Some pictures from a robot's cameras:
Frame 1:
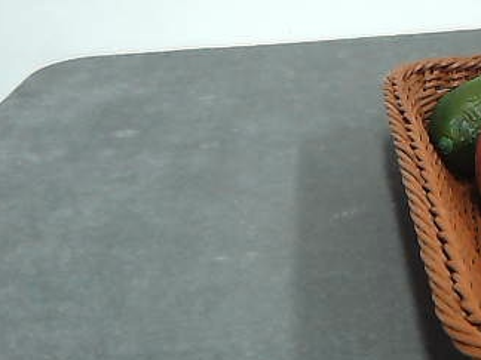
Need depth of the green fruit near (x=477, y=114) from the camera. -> The z-distance from the camera to the green fruit near (x=477, y=114) is 0.376 meters.
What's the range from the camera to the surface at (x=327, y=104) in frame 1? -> Looking through the camera, the surface at (x=327, y=104) in frame 1 is about 0.564 meters away.
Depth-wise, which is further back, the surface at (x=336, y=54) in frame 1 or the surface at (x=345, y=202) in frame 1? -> Comparing the surface at (x=345, y=202) in frame 1 and the surface at (x=336, y=54) in frame 1, the more distant object is the surface at (x=336, y=54) in frame 1.
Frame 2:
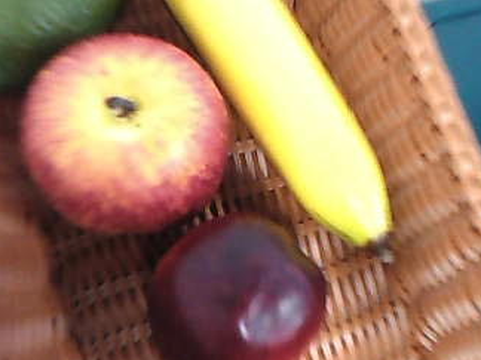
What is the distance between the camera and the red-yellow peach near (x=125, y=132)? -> The red-yellow peach near (x=125, y=132) appears at a camera distance of 0.230 meters.
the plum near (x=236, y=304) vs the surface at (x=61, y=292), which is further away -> From the camera's viewpoint, the farther of the plum near (x=236, y=304) and the surface at (x=61, y=292) is the surface at (x=61, y=292).
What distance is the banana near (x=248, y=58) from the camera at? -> Seen from the camera, the banana near (x=248, y=58) lies at a depth of 0.264 meters.
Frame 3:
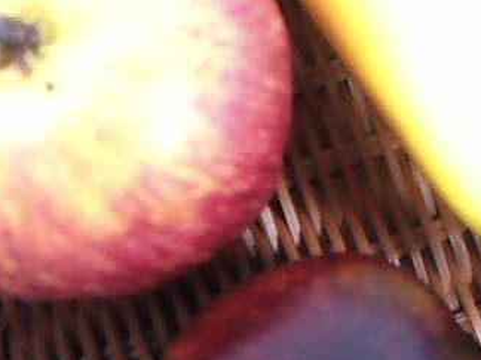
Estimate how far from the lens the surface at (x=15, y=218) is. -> The distance between the lens and the surface at (x=15, y=218) is 0.092 meters.
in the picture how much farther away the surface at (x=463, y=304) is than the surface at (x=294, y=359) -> The additional distance from the camera to the surface at (x=463, y=304), beyond the surface at (x=294, y=359), is 0.050 meters.
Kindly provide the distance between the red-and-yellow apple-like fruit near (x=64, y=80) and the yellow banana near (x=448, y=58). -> The direct distance between the red-and-yellow apple-like fruit near (x=64, y=80) and the yellow banana near (x=448, y=58) works out to 0.059 meters.
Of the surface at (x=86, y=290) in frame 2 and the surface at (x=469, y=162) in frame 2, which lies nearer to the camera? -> Out of the surface at (x=86, y=290) in frame 2 and the surface at (x=469, y=162) in frame 2, closest to the camera is the surface at (x=469, y=162) in frame 2.
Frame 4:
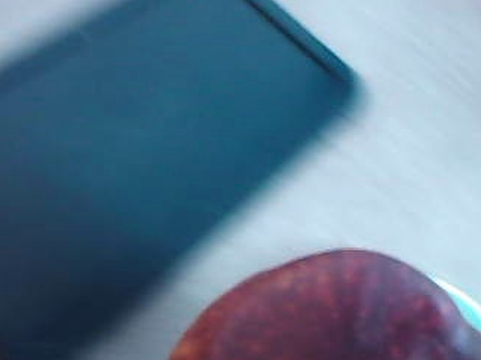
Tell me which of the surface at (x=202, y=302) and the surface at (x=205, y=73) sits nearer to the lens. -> In this photo, of the surface at (x=202, y=302) and the surface at (x=205, y=73), the one closer to the camera is the surface at (x=202, y=302).
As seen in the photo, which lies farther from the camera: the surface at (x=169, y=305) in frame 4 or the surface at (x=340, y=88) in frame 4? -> Out of the surface at (x=169, y=305) in frame 4 and the surface at (x=340, y=88) in frame 4, the one further from the camera is the surface at (x=340, y=88) in frame 4.
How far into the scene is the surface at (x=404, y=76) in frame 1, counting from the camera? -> The surface at (x=404, y=76) in frame 1 has a depth from the camera of 0.429 meters.
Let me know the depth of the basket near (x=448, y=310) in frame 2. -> The range from the camera to the basket near (x=448, y=310) in frame 2 is 0.253 meters.
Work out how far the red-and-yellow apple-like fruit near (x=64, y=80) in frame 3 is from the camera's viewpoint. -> Along the camera's viewing axis, the red-and-yellow apple-like fruit near (x=64, y=80) in frame 3 is 0.092 meters out.
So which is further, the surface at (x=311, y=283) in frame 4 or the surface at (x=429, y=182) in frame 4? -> Ranking the surface at (x=311, y=283) in frame 4 and the surface at (x=429, y=182) in frame 4 by depth, the farther comes out as the surface at (x=429, y=182) in frame 4.
